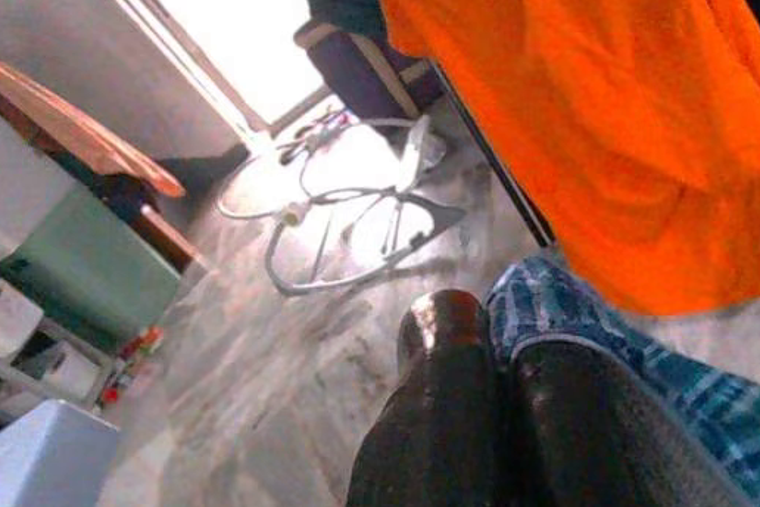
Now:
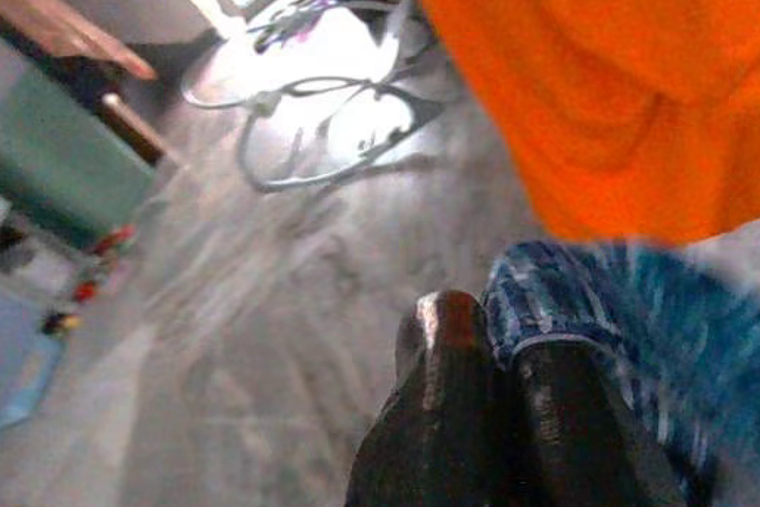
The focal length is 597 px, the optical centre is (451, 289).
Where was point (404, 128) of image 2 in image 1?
[425, 233]
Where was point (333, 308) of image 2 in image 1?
[358, 411]
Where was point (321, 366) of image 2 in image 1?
[347, 470]
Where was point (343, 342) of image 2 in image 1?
hidden
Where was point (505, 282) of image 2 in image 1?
on the gripper
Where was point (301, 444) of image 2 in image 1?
out of view
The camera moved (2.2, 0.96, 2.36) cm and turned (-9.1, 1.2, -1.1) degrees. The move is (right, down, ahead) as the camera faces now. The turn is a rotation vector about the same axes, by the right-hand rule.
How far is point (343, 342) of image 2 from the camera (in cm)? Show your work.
In image 1: hidden, so can't triangulate
Depth ~ 117.4 cm
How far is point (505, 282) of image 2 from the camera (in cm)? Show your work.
In image 1: it moves with the camera, so can't triangulate
Depth ~ 9.4 cm
